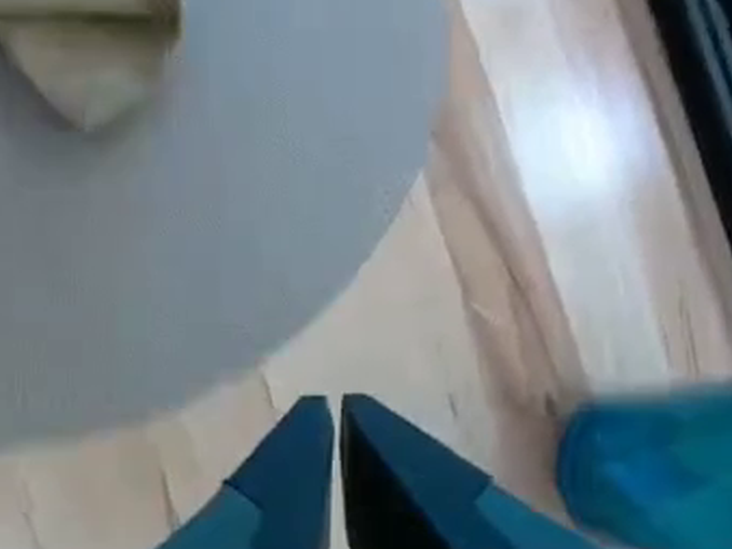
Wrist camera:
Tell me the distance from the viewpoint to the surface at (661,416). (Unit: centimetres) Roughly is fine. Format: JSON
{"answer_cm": 29}
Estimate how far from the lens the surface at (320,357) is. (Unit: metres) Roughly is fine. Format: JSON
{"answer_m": 0.27}
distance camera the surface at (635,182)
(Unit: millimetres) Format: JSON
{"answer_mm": 343}
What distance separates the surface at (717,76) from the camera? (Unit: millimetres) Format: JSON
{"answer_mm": 358}
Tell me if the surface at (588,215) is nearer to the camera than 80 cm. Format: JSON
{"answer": true}
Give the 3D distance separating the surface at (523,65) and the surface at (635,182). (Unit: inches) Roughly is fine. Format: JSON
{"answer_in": 3}
